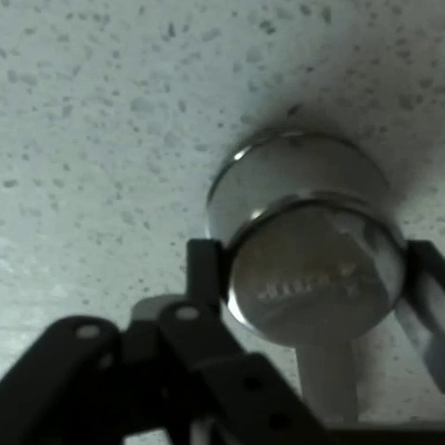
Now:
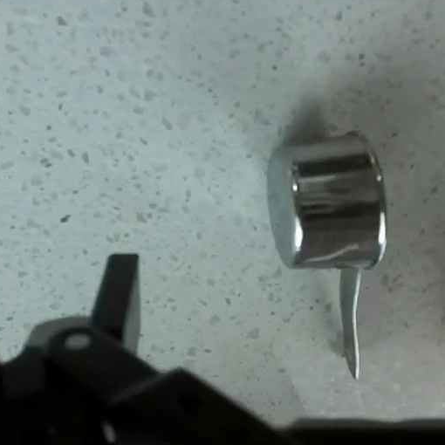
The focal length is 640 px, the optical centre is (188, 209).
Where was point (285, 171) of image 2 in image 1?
moved
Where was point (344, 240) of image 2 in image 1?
moved
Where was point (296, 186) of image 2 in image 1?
moved
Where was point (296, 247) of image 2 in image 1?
moved
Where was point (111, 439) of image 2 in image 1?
on the gripper
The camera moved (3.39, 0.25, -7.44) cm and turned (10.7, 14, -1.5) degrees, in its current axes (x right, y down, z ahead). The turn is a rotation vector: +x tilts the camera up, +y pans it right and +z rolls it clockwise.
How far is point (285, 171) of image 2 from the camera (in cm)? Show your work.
In image 1: it moved, so can't triangulate
Estimated depth ≈ 23.4 cm
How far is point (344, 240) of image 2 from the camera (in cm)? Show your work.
In image 1: it moved, so can't triangulate
Estimated depth ≈ 22.6 cm
